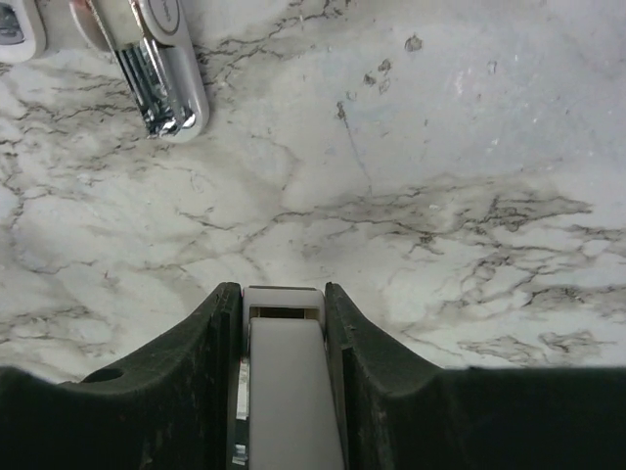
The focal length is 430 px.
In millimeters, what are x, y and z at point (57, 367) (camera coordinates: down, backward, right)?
(106, -329, -204)

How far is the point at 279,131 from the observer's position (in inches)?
7.00

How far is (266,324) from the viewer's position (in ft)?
0.412

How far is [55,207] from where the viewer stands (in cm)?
22.2

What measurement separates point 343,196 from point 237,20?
0.273 ft

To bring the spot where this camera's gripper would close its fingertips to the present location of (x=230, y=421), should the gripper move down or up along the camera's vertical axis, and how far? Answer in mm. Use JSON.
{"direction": "down", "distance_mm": 28}

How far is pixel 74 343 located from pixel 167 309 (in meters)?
0.098

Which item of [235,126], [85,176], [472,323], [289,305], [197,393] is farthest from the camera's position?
[472,323]

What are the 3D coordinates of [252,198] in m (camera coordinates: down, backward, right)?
(-0.017, -0.200, -0.029)

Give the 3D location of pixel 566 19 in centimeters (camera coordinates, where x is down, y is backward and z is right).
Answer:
(-7.0, -13.9, 8.2)

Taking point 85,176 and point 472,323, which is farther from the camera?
point 472,323

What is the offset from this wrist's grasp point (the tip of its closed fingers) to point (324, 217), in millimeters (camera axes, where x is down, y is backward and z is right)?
(-28, -52, 15)

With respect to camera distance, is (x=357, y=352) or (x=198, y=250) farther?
(x=198, y=250)

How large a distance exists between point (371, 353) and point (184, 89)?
127 millimetres

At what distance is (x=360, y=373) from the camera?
72 mm

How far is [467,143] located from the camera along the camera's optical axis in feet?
0.554

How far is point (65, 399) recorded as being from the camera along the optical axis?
0.040m

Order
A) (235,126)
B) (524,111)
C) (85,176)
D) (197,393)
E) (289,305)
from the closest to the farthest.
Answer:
(197,393), (289,305), (524,111), (235,126), (85,176)

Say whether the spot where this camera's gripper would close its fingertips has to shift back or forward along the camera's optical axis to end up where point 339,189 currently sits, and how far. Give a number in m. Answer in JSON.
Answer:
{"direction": "forward", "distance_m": 0.042}

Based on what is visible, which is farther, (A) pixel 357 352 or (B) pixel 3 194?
(B) pixel 3 194

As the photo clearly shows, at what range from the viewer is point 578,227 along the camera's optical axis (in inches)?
7.26

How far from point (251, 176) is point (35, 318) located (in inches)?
8.38

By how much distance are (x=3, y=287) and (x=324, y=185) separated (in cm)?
23.5

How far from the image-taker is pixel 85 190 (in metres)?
0.212

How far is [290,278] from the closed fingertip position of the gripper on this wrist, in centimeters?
8.0

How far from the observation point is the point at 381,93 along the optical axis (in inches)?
6.37

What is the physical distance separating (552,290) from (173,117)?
18.9 cm
